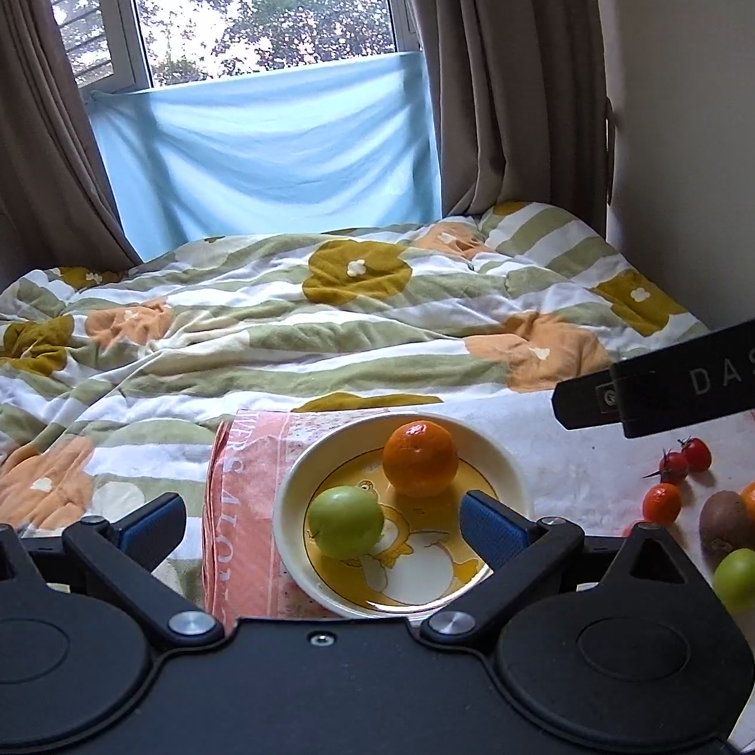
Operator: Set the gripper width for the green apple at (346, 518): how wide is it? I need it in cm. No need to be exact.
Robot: 5
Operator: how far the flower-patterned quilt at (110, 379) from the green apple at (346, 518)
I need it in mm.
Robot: 789
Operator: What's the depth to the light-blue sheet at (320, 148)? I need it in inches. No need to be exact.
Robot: 53
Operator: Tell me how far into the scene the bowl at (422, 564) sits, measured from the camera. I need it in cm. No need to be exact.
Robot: 31
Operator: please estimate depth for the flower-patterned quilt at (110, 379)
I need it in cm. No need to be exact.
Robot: 91
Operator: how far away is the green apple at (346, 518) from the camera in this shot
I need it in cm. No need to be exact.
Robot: 30
